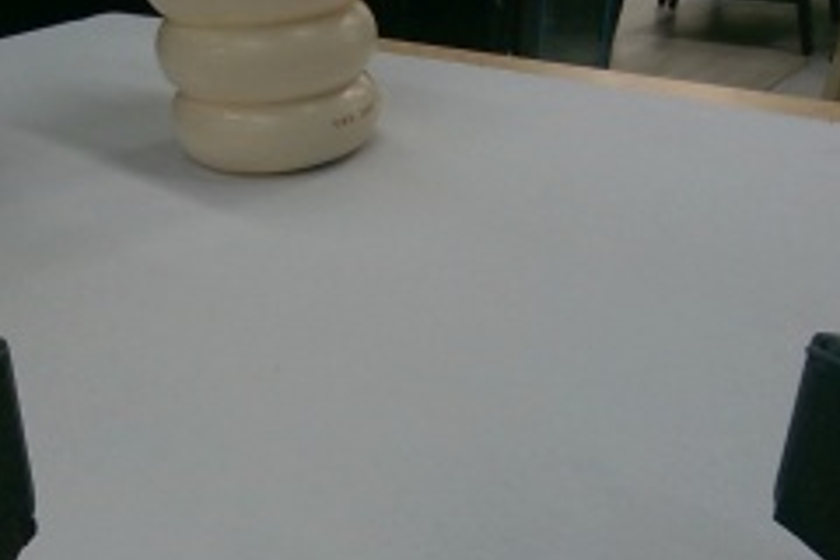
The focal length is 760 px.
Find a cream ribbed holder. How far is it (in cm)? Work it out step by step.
Position in the image: (264, 43)
Edge pixels: (162, 66), (365, 66)
Apparent size = 365 − 162 = 203 px
Physical size ≈ 9.1 cm
Depth = focal length × physical size ÷ apparent size = 760 × 9.1 ÷ 203 = 34.1 cm
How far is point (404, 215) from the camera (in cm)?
31.4
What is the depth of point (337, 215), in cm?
31.8
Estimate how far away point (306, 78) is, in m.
0.33
